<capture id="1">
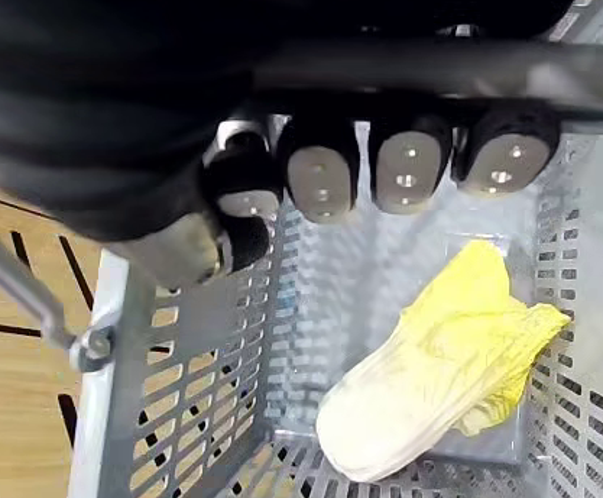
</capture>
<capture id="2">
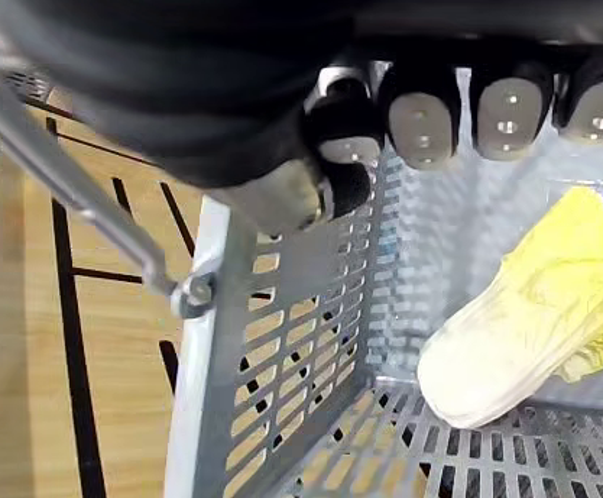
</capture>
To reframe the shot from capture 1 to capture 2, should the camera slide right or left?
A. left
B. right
A
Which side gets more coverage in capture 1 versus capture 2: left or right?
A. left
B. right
B
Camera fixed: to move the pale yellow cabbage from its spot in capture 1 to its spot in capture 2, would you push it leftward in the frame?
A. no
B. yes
A
